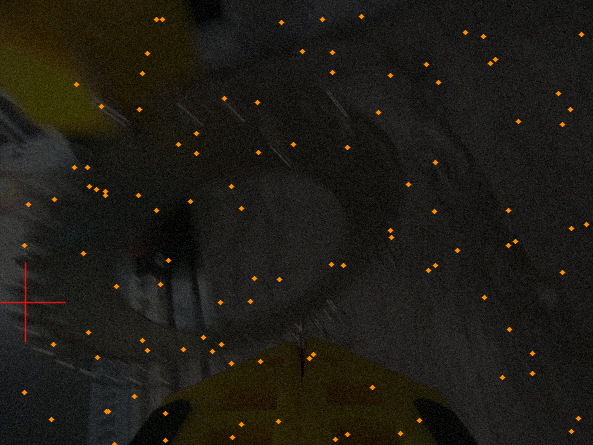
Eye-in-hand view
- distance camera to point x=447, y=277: 337 millimetres
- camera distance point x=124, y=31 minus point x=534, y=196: -294 millimetres
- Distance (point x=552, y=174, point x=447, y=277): 171 millimetres
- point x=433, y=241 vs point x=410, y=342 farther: point x=433, y=241
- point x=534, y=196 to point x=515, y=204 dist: 22 millimetres
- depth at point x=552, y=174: 380 millimetres
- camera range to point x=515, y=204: 368 millimetres
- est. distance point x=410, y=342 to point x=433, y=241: 106 millimetres
